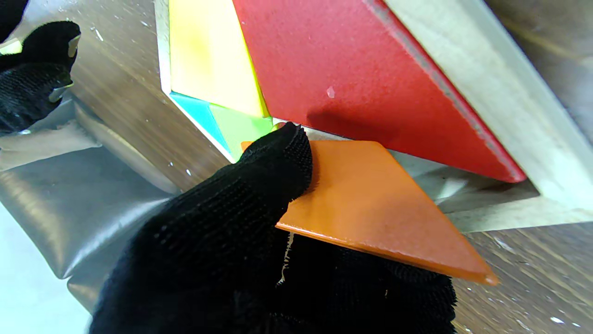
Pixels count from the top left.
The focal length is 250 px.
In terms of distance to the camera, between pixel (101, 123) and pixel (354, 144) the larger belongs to pixel (101, 123).
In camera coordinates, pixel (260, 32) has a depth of nine centimetres.
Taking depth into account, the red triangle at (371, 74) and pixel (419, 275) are seven centimetres apart.
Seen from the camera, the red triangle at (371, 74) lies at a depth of seven centimetres.
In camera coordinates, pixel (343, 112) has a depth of nine centimetres.
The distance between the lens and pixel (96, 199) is forty-four centimetres.
